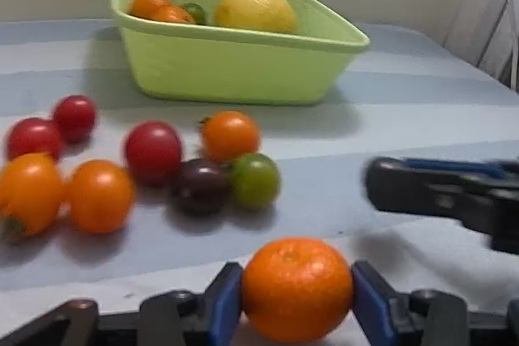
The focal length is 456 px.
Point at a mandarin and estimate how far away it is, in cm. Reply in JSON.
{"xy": [296, 299], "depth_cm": 13.5}
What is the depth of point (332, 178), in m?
0.265
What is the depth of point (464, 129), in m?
0.380
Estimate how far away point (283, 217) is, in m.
0.225
